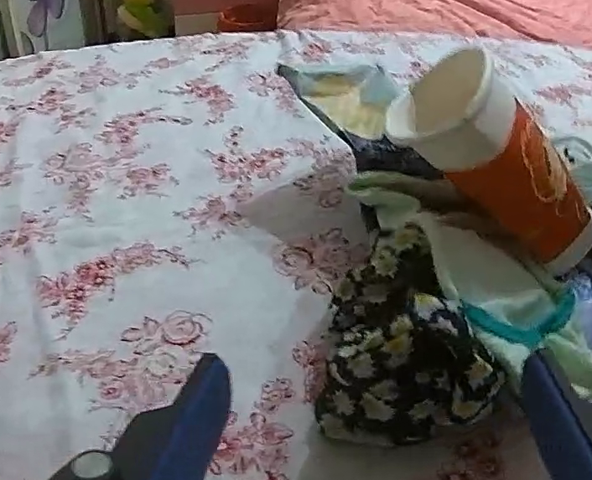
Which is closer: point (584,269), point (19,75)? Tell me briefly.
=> Pretty sure it's point (584,269).
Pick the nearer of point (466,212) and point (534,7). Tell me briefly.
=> That's point (466,212).
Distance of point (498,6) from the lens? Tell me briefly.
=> About 1329 millimetres.
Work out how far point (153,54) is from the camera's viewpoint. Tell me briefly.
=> Maybe 392 millimetres.
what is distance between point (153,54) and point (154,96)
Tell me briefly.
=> They're about 79 millimetres apart.
